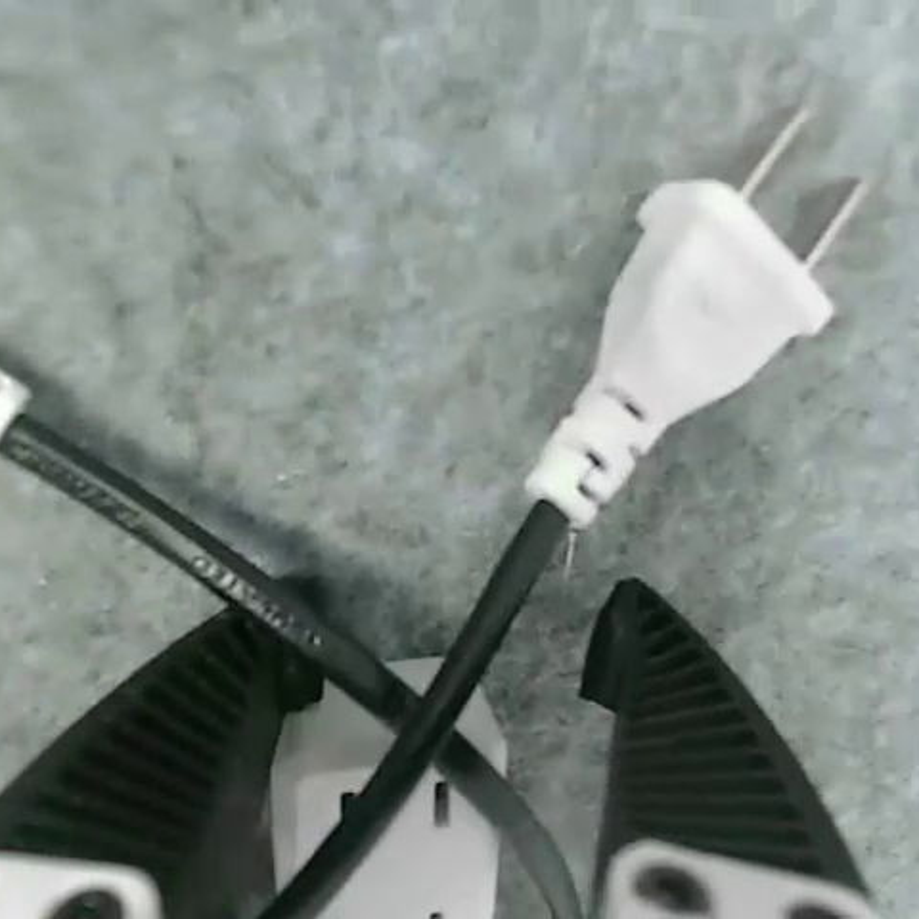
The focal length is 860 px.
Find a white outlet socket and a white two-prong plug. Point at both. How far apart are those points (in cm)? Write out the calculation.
White outlet socket: pixel (433, 866), depth ≈ 11.6 cm
White two-prong plug: pixel (699, 295), depth ≈ 10.2 cm
Gap in the image plane ≈ 8.0 cm
Depth gap = 11.6 − 10.2 = 1.4 cm
Total distance = √(gap in the image plane² + depth gap²) = √(8.0² + 1.4²) = 8.1 cm
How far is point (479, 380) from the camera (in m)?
0.112
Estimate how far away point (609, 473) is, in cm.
10.3
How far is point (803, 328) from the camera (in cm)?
10.4
